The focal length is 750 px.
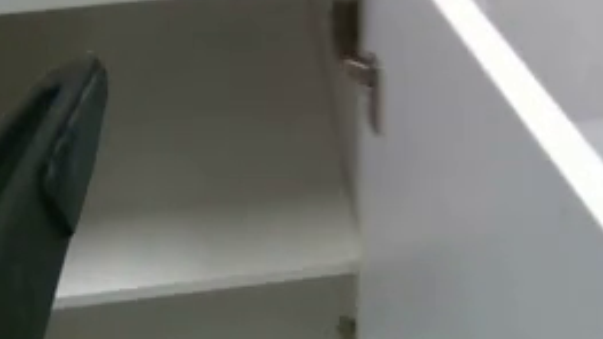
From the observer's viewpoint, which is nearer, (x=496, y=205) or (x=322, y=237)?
(x=496, y=205)

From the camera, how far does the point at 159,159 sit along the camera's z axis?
0.74 metres

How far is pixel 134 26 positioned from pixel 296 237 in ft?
1.14

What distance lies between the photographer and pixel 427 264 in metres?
0.44

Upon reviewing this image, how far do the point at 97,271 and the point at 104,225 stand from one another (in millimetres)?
48

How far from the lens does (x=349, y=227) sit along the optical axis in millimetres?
674

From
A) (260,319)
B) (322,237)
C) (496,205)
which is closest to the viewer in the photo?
(496,205)

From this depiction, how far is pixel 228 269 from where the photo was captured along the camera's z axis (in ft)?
2.15

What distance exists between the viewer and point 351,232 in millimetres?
671

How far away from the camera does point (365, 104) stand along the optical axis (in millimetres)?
490

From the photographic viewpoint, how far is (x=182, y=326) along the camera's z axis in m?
0.92

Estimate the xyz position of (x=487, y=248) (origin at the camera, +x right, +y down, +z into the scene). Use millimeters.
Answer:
(85, 36, 347)

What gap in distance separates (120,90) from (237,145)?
0.15m

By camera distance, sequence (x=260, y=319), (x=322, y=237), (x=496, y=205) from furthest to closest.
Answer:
(x=260, y=319) → (x=322, y=237) → (x=496, y=205)

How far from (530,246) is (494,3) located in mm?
964

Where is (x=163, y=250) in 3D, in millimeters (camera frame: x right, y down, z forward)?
(-120, 70, 670)

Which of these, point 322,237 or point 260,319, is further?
point 260,319

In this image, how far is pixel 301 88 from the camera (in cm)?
78.9

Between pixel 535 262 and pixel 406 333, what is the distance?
0.812ft

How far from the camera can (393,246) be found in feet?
1.69

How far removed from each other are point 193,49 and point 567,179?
629mm

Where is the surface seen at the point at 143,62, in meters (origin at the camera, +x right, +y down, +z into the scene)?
(-0.174, -0.118, 0.826)
